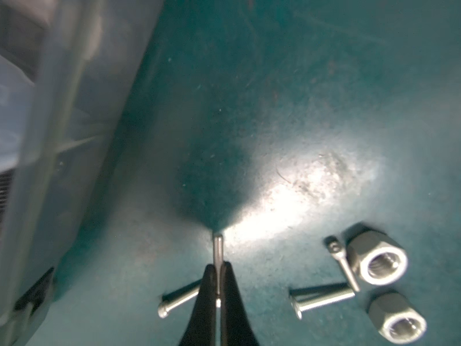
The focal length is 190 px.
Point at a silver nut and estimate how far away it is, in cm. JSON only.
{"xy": [377, 257], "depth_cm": 10.9}
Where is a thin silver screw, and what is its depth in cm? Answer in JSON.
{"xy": [168, 305], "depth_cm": 12.8}
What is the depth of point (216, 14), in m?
0.08
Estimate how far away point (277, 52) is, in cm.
8.3
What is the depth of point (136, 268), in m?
0.12
